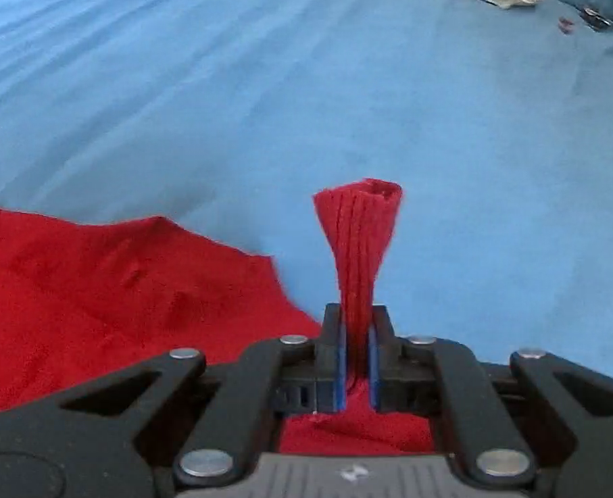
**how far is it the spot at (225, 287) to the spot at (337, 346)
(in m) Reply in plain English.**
The segment joining the spot at (225, 287) and the spot at (337, 346) has a length of 0.213 m.

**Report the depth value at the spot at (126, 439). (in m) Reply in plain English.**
Looking through the camera, the spot at (126, 439) is about 0.065 m away.

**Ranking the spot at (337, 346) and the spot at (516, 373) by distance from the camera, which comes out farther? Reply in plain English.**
Between the spot at (337, 346) and the spot at (516, 373), the one lying at greater depth is the spot at (337, 346).

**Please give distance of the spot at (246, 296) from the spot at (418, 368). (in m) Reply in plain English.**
The segment joining the spot at (246, 296) and the spot at (418, 368) has a length of 0.223 m.

